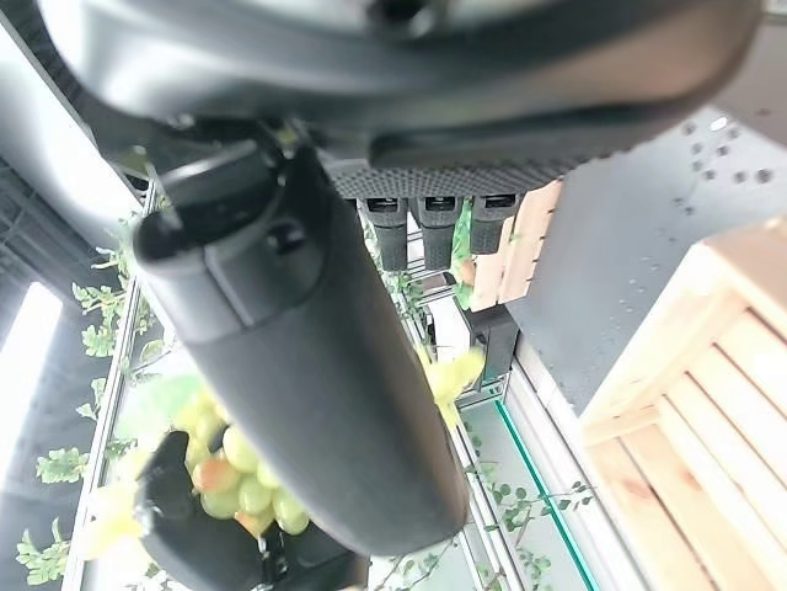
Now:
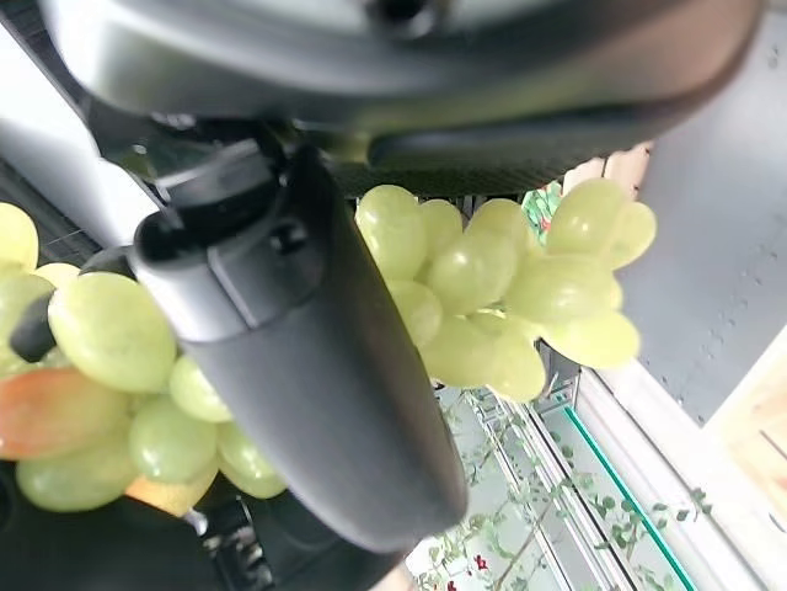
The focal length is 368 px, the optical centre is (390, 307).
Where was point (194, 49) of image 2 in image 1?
on the gripper
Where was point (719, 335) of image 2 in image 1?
[601, 351]
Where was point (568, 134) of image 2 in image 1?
on the gripper
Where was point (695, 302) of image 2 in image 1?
[585, 320]
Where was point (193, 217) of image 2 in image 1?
on the gripper
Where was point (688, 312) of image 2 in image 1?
[580, 328]
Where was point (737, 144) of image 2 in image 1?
[623, 190]
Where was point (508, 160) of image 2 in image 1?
on the gripper
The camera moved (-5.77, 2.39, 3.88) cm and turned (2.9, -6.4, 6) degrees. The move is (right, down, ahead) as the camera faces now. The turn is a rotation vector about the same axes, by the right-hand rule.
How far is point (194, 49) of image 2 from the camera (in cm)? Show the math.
Same point in image 1: it moves with the camera, so can't triangulate
Estimated depth ≈ 3.9 cm
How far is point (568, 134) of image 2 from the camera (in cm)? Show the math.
Same point in image 1: it moves with the camera, so can't triangulate
Estimated depth ≈ 5.2 cm
